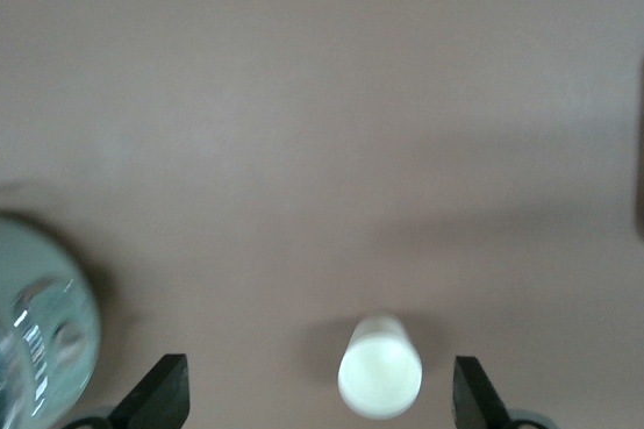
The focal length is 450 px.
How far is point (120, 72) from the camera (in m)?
0.46
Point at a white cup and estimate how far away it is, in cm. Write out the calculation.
Pixel: (380, 376)
Edges: (340, 367), (421, 367)
Span in the image = 421 - 340 = 81 px
Physical span ≈ 7.6 cm
Depth = focal length * physical span / span in the image = 450 * 7.6 / 81 = 42.2 cm
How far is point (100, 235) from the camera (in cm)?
48.5
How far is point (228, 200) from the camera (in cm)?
47.8
